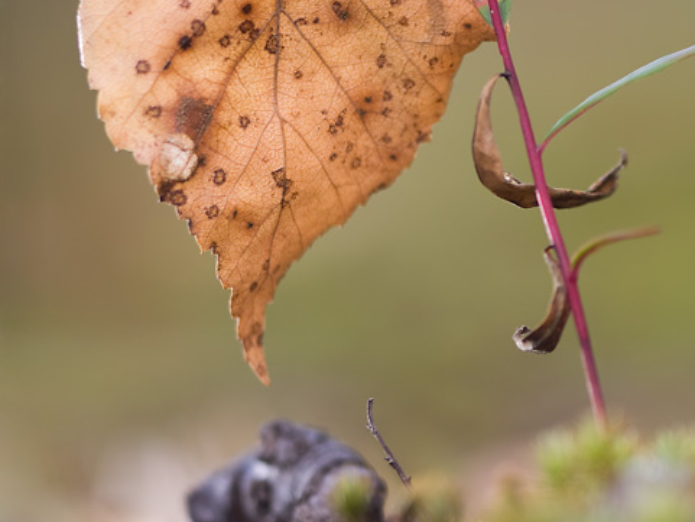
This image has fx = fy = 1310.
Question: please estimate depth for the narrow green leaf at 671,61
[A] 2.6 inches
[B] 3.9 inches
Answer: [B]

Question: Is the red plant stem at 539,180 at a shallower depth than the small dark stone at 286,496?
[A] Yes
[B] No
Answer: [A]

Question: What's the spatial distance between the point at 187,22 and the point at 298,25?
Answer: 0.4 inches

